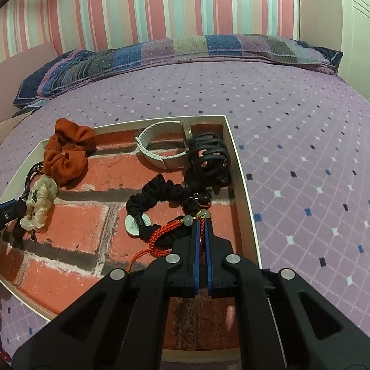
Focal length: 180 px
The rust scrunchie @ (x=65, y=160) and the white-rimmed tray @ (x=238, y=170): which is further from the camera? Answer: rust scrunchie
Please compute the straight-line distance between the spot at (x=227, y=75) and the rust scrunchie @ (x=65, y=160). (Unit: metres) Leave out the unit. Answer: 0.499
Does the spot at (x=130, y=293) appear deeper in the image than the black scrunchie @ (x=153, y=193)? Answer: no
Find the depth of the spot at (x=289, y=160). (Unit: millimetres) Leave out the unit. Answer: 183
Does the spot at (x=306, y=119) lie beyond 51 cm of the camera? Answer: no
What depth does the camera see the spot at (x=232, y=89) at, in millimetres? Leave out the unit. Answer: 353
